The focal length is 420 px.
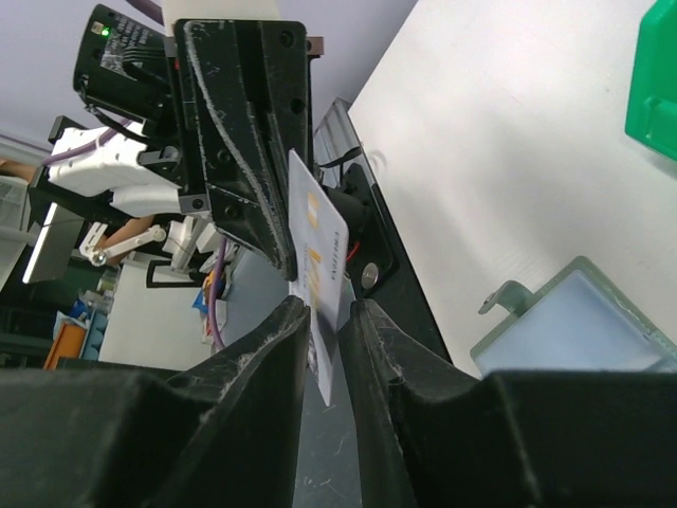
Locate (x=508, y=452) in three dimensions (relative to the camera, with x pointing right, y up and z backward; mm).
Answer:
(12, -14, -29)

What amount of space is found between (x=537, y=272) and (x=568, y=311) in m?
0.048

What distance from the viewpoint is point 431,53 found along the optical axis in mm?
490

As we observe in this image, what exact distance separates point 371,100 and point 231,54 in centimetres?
42.9

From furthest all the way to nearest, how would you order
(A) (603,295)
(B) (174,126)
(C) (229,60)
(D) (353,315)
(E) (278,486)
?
(B) (174,126) > (A) (603,295) > (C) (229,60) > (D) (353,315) > (E) (278,486)

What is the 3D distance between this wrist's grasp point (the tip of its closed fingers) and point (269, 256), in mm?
47

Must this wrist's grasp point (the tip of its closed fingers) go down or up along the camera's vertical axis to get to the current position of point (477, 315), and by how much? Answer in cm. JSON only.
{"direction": "down", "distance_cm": 3.2}

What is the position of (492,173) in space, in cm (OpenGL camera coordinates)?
(13.3, 6.6, -35.1)

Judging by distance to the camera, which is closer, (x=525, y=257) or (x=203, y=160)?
(x=203, y=160)

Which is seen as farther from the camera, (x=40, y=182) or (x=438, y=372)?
(x=40, y=182)

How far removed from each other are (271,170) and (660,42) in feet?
0.627

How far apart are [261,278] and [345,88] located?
0.361m

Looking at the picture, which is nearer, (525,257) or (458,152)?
(525,257)

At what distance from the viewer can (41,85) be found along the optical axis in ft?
2.031

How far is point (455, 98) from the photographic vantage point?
1.391 ft

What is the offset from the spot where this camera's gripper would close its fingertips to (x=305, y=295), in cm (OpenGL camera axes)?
(-1.0, 0.1, -1.5)

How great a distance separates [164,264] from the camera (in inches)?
74.36

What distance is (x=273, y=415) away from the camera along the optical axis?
66 mm

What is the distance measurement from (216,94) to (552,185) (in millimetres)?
239

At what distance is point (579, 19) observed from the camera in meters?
0.319

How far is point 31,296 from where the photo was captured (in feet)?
8.007

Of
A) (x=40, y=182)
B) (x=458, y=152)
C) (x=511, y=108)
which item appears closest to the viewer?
(x=511, y=108)

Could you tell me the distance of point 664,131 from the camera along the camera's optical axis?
20.7 centimetres

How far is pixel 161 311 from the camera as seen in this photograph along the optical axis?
232.1 cm

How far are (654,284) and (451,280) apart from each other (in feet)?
0.502

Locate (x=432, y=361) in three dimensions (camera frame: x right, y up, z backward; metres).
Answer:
(0.019, -0.022, -0.083)

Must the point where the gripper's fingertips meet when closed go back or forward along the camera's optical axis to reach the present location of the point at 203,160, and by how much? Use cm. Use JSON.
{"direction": "forward", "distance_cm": 6.1}
